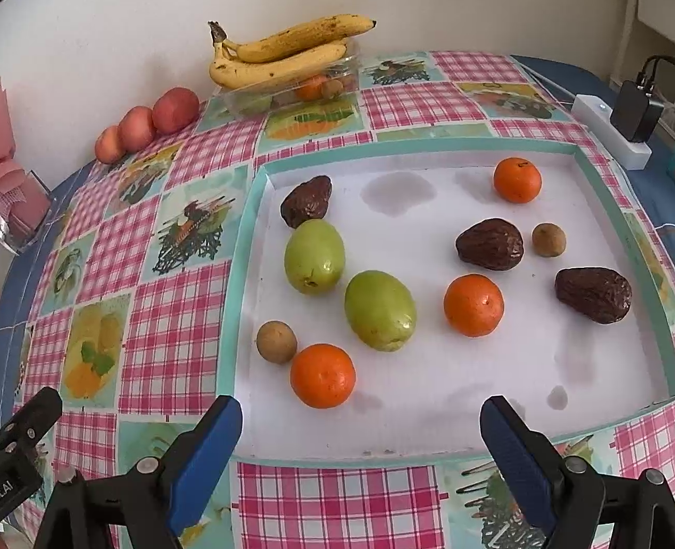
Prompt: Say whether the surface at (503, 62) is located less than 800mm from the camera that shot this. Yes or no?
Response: Yes

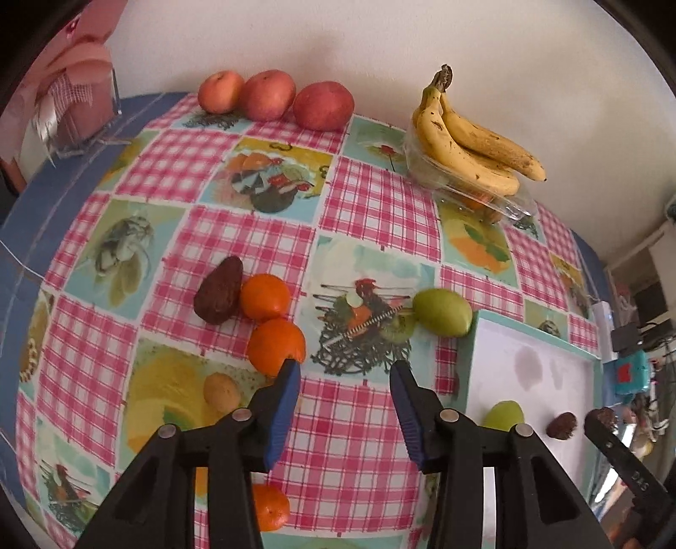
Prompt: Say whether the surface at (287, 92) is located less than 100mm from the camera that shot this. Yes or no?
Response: No

